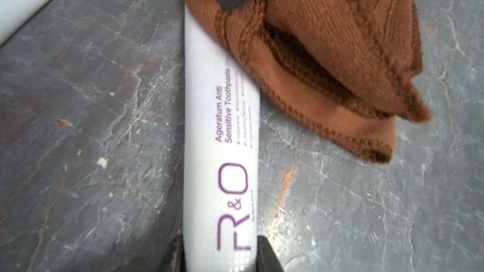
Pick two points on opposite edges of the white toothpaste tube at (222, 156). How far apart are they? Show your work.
True size ≈ 3.2 cm
Opposite edges: (184, 156), (257, 157)
Size in the image = sqrt((257 - 184)^2 + (157 - 156)^2) = 73 px
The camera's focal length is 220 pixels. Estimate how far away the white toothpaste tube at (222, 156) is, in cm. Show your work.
Distance from the camera = focal length * true size / size in the image = 220 * 3.2 / 73 = 9.6 cm
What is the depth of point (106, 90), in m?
0.111
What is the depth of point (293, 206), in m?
0.118
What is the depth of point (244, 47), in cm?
10.7
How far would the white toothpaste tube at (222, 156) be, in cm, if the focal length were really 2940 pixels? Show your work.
Distance from the camera = focal length * true size / size in the image = 2940 * 3.2 / 73 = 128.9 cm
